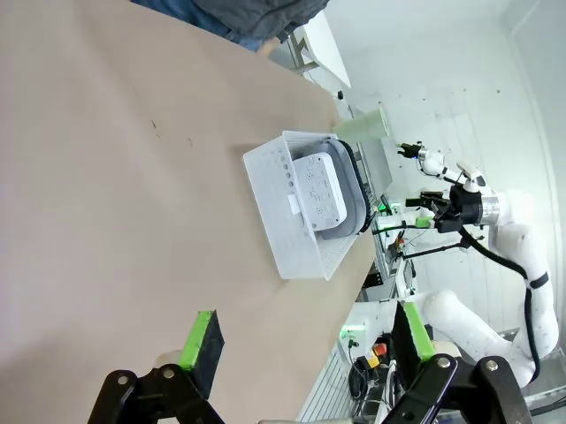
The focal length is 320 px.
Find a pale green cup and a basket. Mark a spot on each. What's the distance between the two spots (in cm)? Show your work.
Pale green cup: at (363, 128), depth ≈ 87.6 cm
Basket: at (275, 189), depth ≈ 43.7 cm
Offset in the image plane ≈ 32.2 cm
Depth offset = 87.6 − 43.7 = 43.9 cm
Distance = √(offset in the image plane² + depth offset²) = √(32.2² + 43.9²) = 54.4 cm
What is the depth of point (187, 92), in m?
0.36
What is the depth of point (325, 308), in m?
0.59
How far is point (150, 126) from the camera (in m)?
0.30
